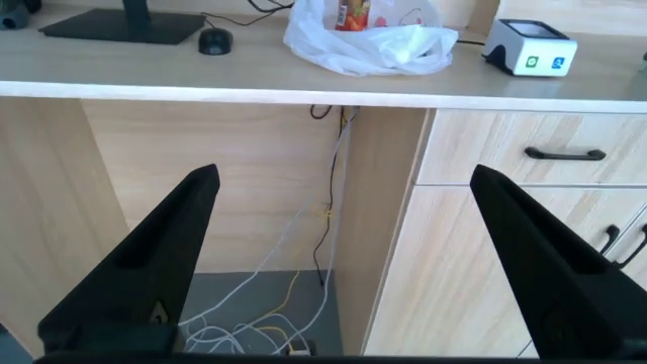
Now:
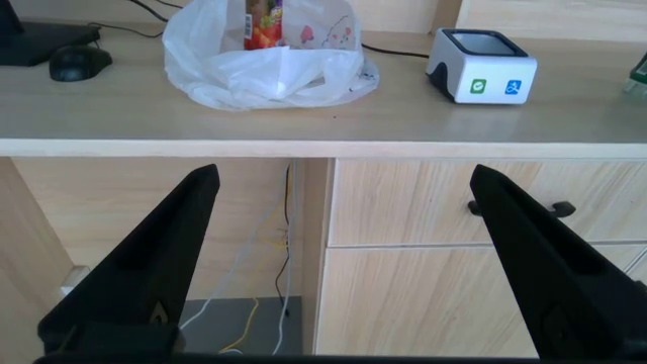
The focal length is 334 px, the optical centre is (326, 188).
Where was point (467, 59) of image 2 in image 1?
[525, 40]
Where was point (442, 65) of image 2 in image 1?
[500, 47]
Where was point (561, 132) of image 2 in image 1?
[597, 94]
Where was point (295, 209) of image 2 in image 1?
[340, 184]
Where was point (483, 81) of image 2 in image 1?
[536, 57]
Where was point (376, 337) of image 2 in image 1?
[435, 272]
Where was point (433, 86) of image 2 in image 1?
[491, 64]
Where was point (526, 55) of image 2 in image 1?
[568, 38]
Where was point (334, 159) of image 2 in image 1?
[434, 109]
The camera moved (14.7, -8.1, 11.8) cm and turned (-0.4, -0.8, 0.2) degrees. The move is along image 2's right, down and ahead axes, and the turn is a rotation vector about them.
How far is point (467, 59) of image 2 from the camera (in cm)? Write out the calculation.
Same point in image 1: (525, 40)
Lens distortion: small
With the camera's turn undone = (525, 40) rotated by (0.4, 0.8, -0.2) degrees = (531, 35)
Shift in x = 531 - 467 = 64 px
Pixels from centre = 531 - 326 = 205 px
Depth = (focal length * move right - pixels from centre * move ahead) / shift = (334 * 14.7 - 205 * 11.8) / 64 = (4909.8 - 2419) / 64 = 2490.8 / 64 = 38.9 cm
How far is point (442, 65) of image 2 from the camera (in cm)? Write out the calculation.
Same point in image 1: (500, 47)
Lens distortion: small
With the camera's turn undone = (500, 47) rotated by (0.4, 0.8, -0.2) degrees = (506, 43)
Shift in x = 506 - 442 = 64 px
Pixels from centre = 506 - 326 = 180 px
Depth = (focal length * move right - pixels from centre * move ahead) / shift = (334 * 14.7 - 180 * 11.8) / 64 = (4909.8 - 2124) / 64 = 2785.8 / 64 = 43.5 cm
